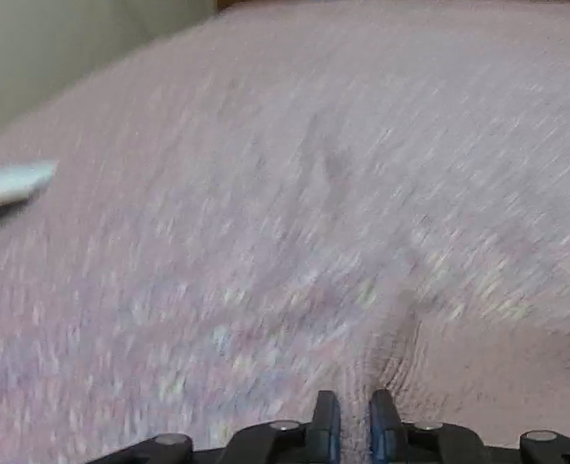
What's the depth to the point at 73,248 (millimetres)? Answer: I'd estimate 331mm.
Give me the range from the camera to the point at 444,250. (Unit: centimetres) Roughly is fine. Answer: It's about 27cm away.
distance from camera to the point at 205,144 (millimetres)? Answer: That's 447mm.
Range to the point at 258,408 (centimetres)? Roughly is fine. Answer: Close to 20cm.
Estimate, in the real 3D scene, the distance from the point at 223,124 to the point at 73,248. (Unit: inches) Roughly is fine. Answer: About 8in.
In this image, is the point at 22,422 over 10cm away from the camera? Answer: yep
